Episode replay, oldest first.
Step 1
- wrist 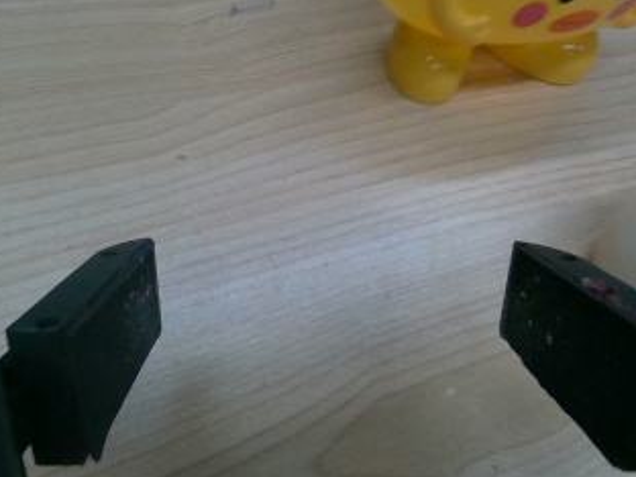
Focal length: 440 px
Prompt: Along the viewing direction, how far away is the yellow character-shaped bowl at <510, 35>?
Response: 14.9 cm or so.

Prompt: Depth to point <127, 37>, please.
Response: Its depth is about 17.9 cm.

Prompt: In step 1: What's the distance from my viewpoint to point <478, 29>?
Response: 14.4 cm or so.

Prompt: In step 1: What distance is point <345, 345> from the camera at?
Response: I'd say 12.3 cm.

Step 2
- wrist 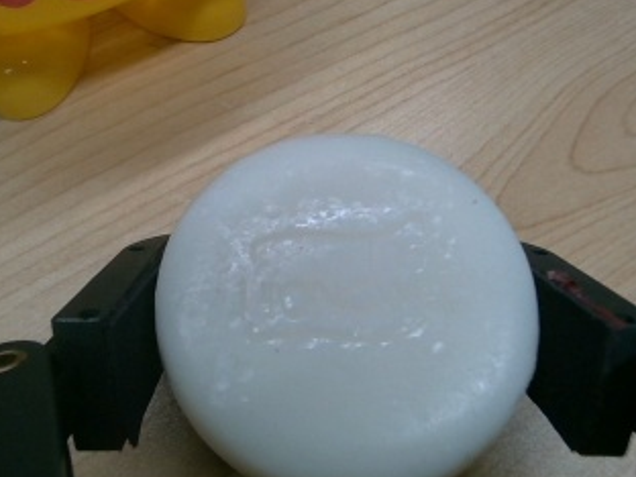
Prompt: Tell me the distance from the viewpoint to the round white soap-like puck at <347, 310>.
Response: It's 6.4 cm away.

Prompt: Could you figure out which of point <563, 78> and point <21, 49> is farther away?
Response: Looks like point <563, 78>.

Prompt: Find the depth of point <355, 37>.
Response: Somewhere near 14.5 cm.

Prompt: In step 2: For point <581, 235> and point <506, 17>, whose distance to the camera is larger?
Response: I think point <506, 17>.

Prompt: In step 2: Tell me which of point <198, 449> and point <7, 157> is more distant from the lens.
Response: Point <7, 157> sits farther back.

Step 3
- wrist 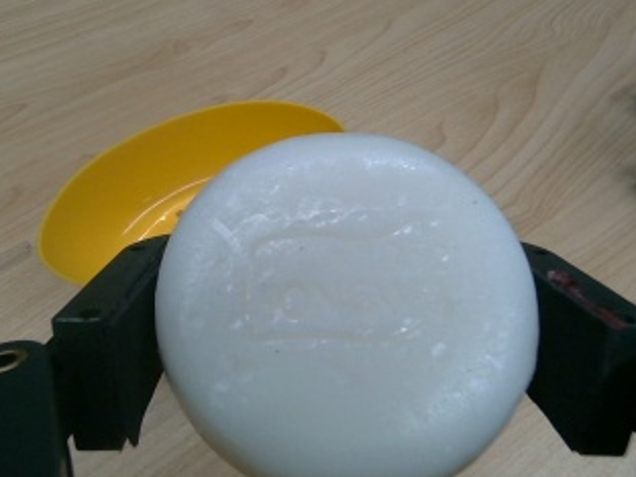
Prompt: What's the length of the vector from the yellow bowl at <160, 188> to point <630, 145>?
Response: Somewhere around 27.9 cm.

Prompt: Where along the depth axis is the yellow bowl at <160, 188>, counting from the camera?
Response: The yellow bowl at <160, 188> sits about 19.0 cm away.

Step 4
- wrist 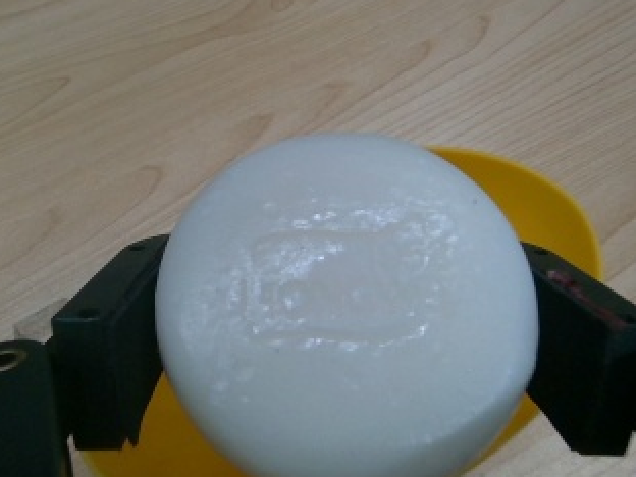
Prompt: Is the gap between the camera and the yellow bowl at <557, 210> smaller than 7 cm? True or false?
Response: False

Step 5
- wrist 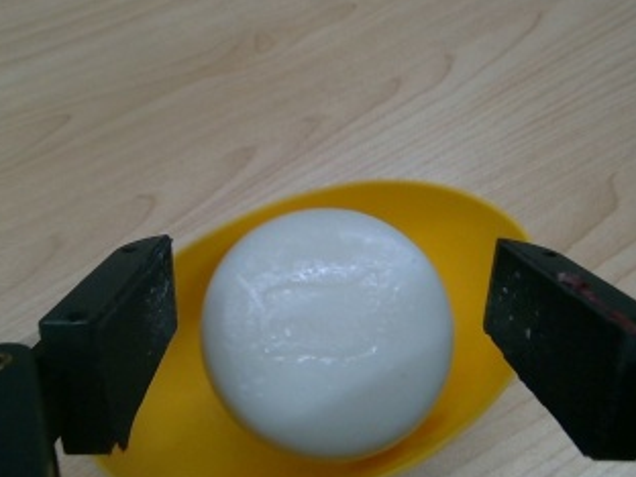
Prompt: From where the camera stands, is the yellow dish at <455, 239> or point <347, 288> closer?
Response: That's point <347, 288>.

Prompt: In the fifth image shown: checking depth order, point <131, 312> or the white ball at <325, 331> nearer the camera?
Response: Point <131, 312> sits closer.

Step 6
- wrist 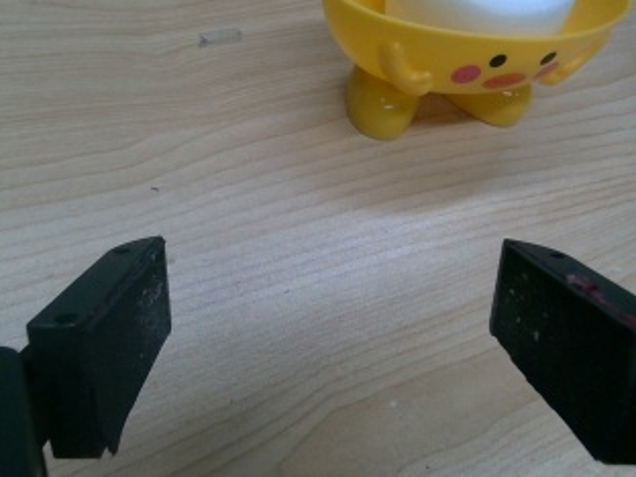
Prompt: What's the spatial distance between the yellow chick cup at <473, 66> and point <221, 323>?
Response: I'd say 12.3 cm.

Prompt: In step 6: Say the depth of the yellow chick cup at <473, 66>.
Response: About 15.7 cm from the camera.

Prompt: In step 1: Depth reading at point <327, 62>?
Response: I'd say 18.4 cm.

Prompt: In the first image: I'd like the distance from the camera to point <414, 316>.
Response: The depth is 13.0 cm.

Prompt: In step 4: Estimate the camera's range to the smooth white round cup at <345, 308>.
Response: 6.2 cm.

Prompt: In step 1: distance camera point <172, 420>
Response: Its depth is about 10.8 cm.

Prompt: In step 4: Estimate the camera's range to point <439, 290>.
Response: I'd estimate 6.4 cm.

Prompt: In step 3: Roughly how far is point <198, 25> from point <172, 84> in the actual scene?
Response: roughly 6.5 cm

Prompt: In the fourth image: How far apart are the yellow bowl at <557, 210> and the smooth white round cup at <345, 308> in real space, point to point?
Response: I'd say 8.1 cm.

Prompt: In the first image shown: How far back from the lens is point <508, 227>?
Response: The camera is 15.1 cm from point <508, 227>.

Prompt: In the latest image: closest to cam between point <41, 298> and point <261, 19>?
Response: Point <41, 298>, it seems.

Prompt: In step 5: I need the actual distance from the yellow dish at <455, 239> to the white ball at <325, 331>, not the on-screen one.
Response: Somewhere around 5.9 cm.

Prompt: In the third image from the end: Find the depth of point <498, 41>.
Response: I'd say 21.0 cm.

